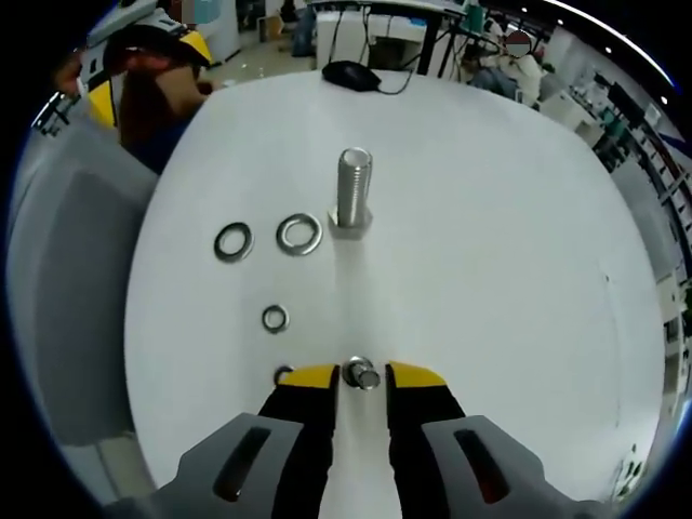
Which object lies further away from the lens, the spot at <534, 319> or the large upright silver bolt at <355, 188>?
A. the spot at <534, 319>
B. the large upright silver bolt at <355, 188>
A. the spot at <534, 319>
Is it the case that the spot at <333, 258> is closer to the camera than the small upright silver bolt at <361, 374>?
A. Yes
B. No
B. No
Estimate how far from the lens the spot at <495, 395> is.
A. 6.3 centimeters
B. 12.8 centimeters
B. 12.8 centimeters
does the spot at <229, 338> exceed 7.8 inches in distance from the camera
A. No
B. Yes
A. No
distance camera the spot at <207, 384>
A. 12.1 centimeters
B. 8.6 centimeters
A. 12.1 centimeters
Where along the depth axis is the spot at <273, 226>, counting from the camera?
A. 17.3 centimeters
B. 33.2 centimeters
A. 17.3 centimeters
